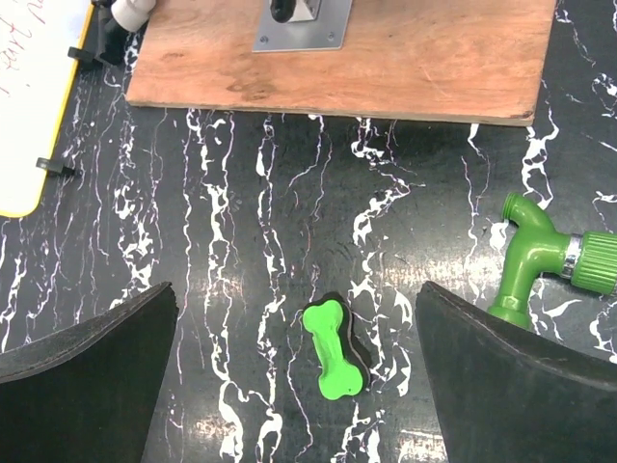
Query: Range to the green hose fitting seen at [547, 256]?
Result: roughly 0.273 metres
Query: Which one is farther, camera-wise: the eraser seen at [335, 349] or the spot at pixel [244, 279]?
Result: the spot at pixel [244, 279]
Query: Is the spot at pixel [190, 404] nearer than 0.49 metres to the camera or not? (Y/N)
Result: Y
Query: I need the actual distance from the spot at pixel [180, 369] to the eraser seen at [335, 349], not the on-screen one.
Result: roughly 0.173 metres
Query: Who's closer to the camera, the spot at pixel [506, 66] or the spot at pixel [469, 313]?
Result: the spot at pixel [469, 313]
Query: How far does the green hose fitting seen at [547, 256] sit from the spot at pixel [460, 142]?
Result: roughly 0.116 metres
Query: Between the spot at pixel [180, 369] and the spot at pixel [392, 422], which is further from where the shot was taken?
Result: the spot at pixel [180, 369]
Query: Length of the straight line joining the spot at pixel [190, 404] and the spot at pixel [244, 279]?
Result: roughly 0.129 metres
